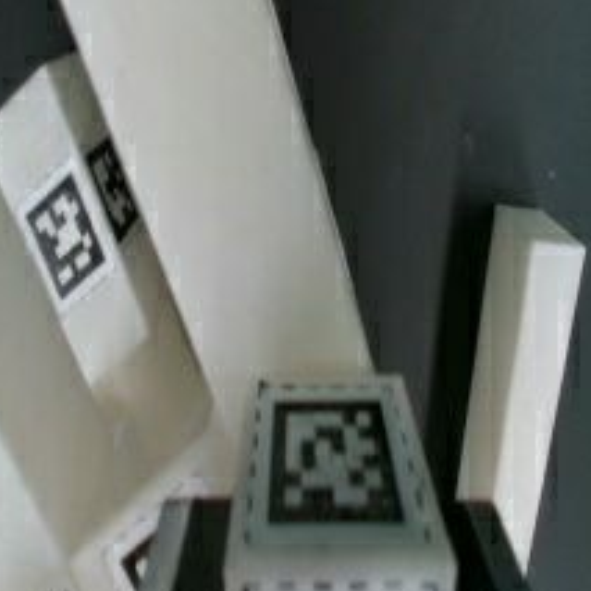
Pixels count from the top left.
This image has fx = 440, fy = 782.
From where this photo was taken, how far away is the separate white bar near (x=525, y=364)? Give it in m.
~0.170 m.
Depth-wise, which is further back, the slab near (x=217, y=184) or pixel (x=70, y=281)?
Pixel (x=70, y=281).
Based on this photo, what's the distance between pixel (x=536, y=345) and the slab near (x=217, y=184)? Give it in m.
~0.140 m.
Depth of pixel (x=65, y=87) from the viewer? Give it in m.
~0.149 m.
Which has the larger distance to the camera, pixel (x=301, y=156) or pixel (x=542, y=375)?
Pixel (x=542, y=375).
